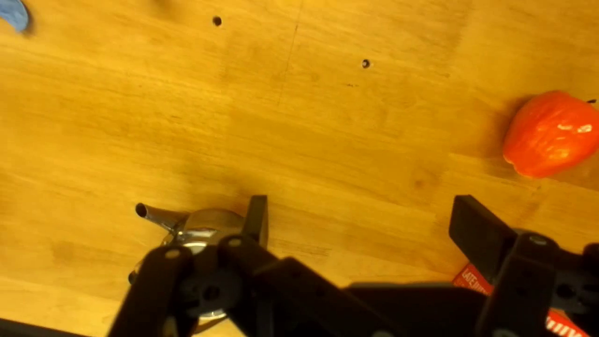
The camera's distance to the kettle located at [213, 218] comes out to 39.7 cm.
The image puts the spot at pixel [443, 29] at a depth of 34.4 cm.
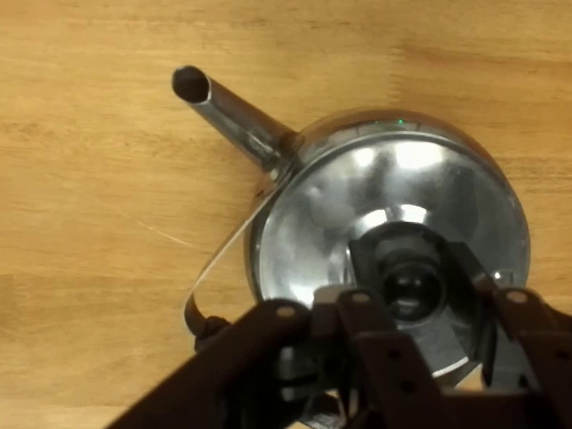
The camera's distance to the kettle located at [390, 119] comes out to 16.6 cm.
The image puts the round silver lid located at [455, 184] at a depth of 16.4 cm.
